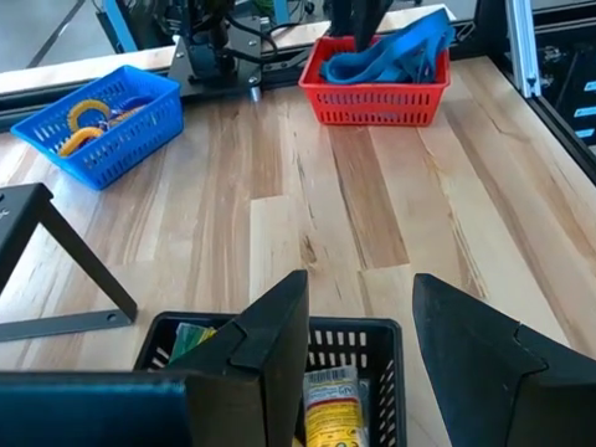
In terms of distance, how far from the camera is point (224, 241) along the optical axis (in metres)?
0.369

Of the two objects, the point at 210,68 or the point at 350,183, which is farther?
the point at 210,68

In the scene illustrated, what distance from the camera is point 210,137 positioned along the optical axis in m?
0.483

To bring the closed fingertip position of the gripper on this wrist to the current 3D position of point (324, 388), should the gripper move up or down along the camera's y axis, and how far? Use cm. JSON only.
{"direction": "down", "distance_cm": 7.9}

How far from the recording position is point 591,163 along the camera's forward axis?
0.362 metres

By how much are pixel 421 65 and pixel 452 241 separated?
8.27 inches

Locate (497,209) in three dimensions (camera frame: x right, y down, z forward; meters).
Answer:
(0.176, -0.013, 0.343)

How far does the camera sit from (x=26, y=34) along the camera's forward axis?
10.296 ft

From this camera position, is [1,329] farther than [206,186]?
No

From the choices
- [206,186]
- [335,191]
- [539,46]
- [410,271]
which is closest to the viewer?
[410,271]

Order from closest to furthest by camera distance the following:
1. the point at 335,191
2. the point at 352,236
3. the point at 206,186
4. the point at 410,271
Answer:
the point at 410,271 → the point at 352,236 → the point at 335,191 → the point at 206,186

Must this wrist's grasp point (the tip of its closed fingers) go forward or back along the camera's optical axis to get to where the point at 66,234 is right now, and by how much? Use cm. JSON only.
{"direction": "forward", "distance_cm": 14.9}

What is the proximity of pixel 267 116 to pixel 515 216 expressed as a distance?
302mm

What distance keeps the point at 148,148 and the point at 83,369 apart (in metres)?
0.252

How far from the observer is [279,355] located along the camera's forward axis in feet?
0.230

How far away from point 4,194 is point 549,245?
0.377 metres

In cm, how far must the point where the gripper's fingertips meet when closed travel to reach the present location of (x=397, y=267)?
22.1

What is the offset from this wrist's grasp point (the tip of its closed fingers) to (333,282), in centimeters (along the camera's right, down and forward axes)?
(1.1, 2.7, 21.3)

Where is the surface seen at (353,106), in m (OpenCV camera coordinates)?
(0.060, -0.126, 0.431)

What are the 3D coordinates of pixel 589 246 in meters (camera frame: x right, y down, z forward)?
(0.232, 0.018, 0.304)

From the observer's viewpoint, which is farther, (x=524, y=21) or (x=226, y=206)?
(x=524, y=21)

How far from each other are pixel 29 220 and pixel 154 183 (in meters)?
0.219

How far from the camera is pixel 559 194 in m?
0.343

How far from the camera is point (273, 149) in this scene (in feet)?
1.470

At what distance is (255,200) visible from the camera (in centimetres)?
39.9

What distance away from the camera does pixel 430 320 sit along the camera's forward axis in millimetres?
89

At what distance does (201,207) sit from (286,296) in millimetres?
328
